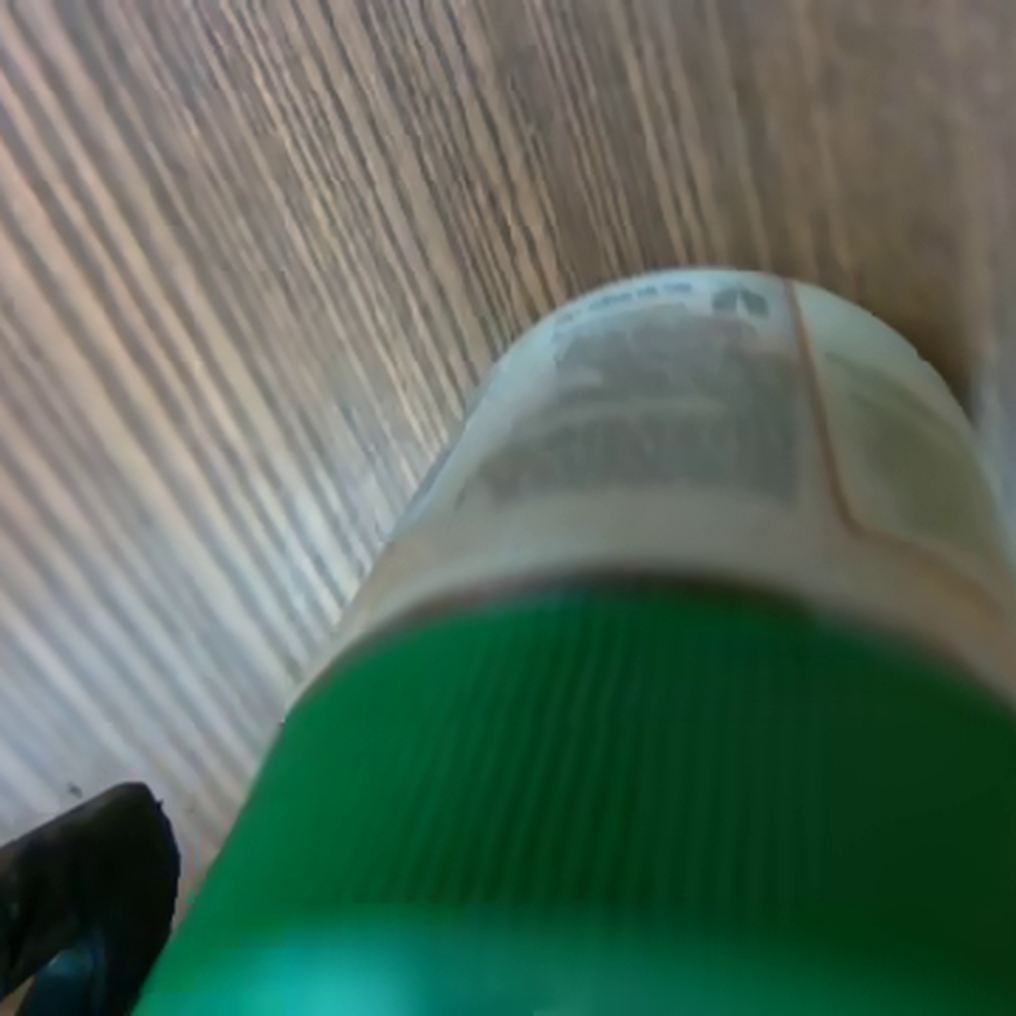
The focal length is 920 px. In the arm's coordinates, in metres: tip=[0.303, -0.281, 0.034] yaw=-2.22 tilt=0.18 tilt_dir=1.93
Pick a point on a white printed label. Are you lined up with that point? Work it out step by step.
White printed label: pixel (687, 464)
Going straight down, the gripper lands at: (674, 561)
Gap right in the image ≈ 0.004 m
Gap up in the image ≈ 0.042 m
Image right, in the arm's axes = (cos(yaw), sin(yaw)) = (cos(-2.22), sin(-2.22)) = (-0.605, -0.797)
Image up, in the arm's axes = (-sin(yaw), cos(yaw)) = (0.797, -0.605)
Move = gap right · image right + gap up · image up = 0.004 · (-0.605, -0.797) + 0.042 · (0.797, -0.605) = (0.031, -0.029) m
Goal = tip + move = (0.303, -0.281) + (0.031, -0.029) = (0.334, -0.310) m
Length of the move = √(0.031² + (-0.029)²) = 0.042 m
Lined up (within 0.02 m)? 0.042 ≥ 0.02, so no
